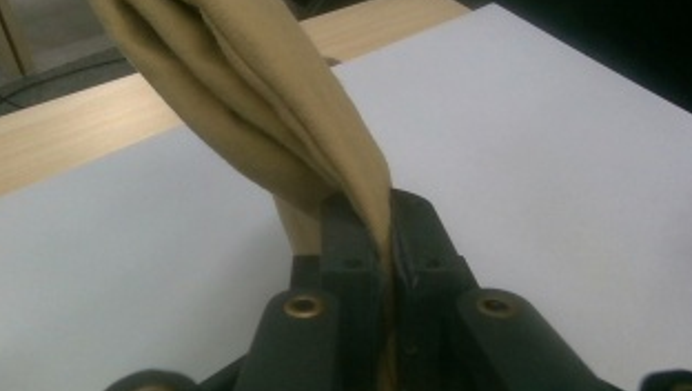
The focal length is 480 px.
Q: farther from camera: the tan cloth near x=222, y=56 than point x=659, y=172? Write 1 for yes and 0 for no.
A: 0
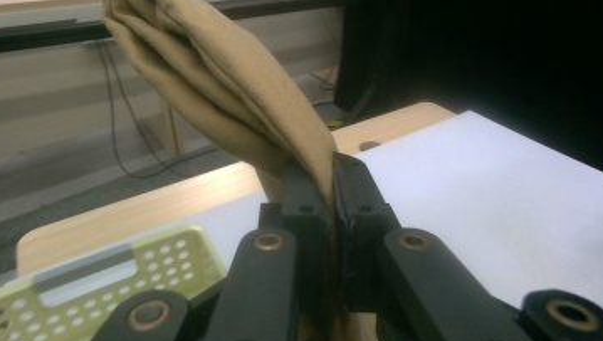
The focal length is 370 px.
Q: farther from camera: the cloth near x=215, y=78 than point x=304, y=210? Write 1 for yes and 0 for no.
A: 1
